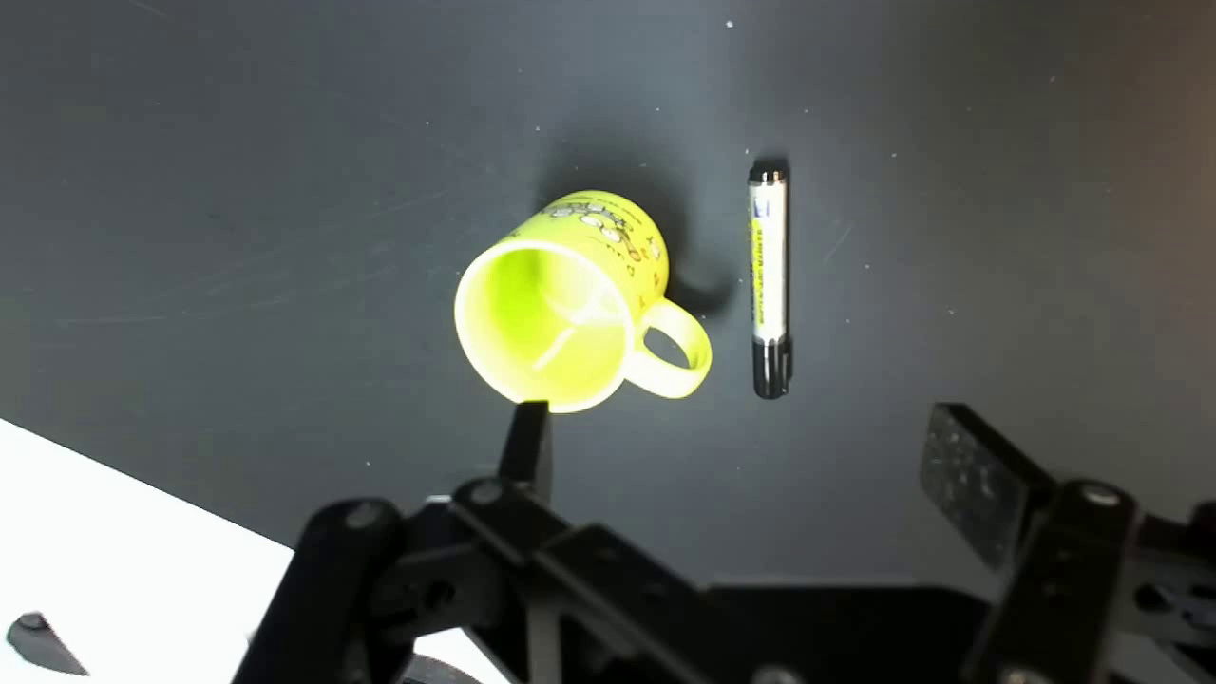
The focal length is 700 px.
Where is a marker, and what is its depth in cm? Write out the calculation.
Position in the image: (771, 260)
Endpoints: (768, 156), (771, 399)
Size in pixels = √((771 − 768)² + (399 − 156)²) = 243 px
Real size ≈ 13.5 cm
Depth = focal length × real size / size in pixels = 700 × 13.5 / 243 = 38.9 cm
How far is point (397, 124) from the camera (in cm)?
39.3
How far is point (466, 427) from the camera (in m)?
0.48
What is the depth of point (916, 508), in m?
0.42
